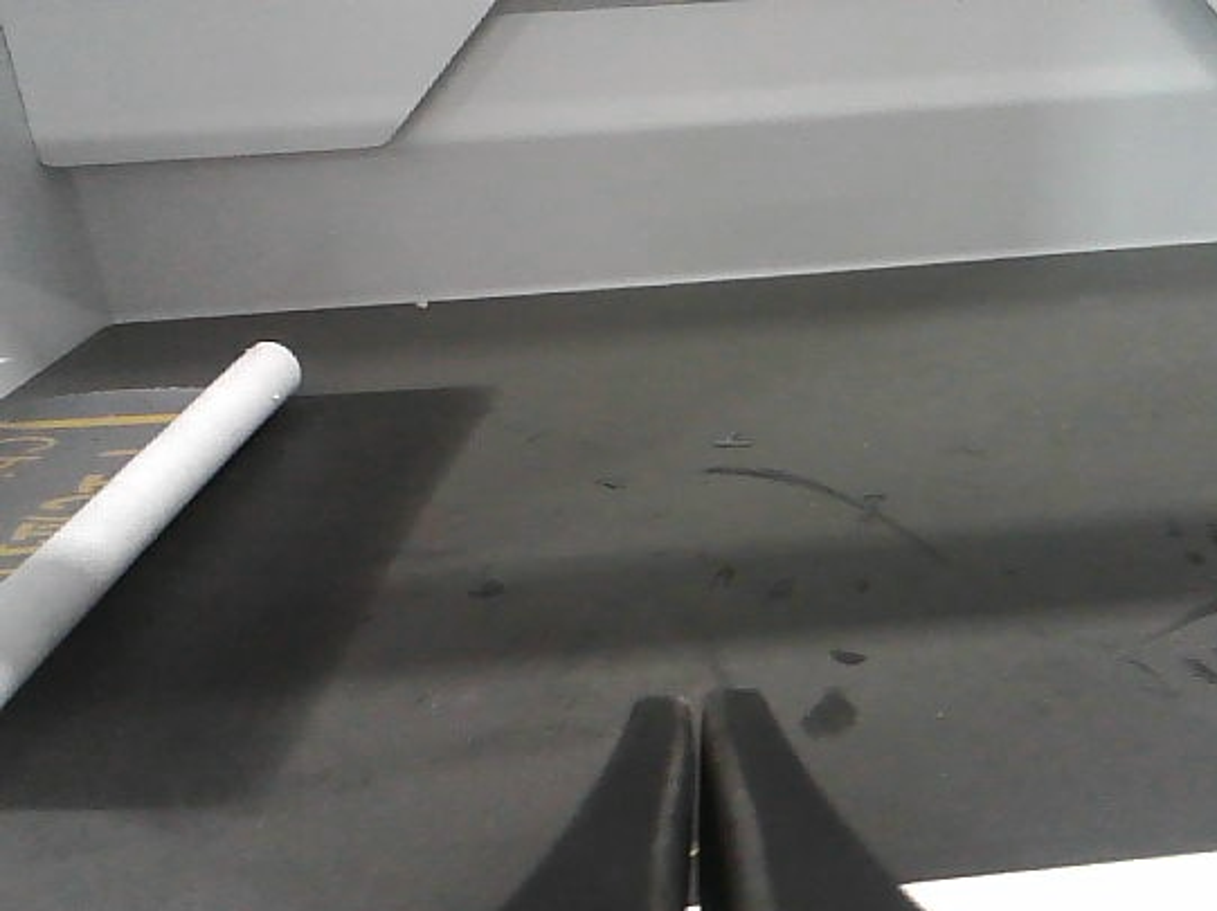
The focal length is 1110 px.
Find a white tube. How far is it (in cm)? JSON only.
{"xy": [77, 563], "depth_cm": 47.4}
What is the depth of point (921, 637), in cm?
43.7
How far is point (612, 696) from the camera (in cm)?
41.4
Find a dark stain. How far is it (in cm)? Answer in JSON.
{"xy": [833, 718], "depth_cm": 39.3}
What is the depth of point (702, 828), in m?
0.100
